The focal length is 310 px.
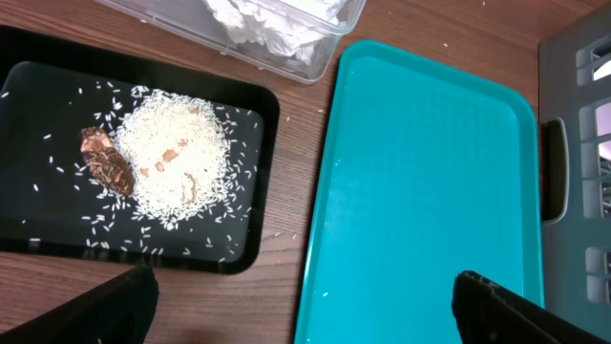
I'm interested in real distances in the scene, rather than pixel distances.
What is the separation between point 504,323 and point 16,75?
0.41 metres

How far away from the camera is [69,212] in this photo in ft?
0.91

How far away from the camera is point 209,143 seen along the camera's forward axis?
32.4cm

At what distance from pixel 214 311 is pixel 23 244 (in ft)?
0.57

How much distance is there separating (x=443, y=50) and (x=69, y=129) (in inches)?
18.82

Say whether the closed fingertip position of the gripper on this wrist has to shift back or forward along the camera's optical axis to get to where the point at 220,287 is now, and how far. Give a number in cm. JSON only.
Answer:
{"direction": "forward", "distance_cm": 20.4}

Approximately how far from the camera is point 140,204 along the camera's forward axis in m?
0.29

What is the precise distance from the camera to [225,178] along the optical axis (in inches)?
12.70

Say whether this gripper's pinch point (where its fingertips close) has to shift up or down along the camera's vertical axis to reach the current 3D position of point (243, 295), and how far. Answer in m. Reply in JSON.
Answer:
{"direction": "down", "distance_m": 0.087}

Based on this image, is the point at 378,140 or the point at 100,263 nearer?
the point at 100,263

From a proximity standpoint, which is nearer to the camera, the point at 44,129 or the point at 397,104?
the point at 44,129

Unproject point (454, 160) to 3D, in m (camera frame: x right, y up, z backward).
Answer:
(0.195, 0.017, -0.406)

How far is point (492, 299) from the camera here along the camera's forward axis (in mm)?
76

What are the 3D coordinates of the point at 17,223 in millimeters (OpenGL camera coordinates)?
(-251, -44, -267)

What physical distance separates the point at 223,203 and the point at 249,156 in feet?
0.19

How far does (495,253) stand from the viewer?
38.7 centimetres

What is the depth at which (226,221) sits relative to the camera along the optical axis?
0.31m

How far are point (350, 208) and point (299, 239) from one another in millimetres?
68

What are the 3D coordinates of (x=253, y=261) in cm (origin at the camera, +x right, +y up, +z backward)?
(-5.0, -8.3, -29.0)

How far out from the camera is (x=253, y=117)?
0.35 meters

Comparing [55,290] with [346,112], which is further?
[346,112]

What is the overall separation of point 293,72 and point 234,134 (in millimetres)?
106

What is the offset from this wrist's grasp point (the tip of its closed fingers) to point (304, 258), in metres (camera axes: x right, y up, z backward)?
(-0.002, -0.057, -0.232)

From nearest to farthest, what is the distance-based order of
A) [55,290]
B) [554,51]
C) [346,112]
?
1. [55,290]
2. [346,112]
3. [554,51]

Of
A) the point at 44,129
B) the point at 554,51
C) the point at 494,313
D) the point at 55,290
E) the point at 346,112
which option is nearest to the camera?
the point at 494,313

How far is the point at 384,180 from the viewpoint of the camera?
37.1 cm

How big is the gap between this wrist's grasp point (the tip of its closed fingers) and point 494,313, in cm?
5.1
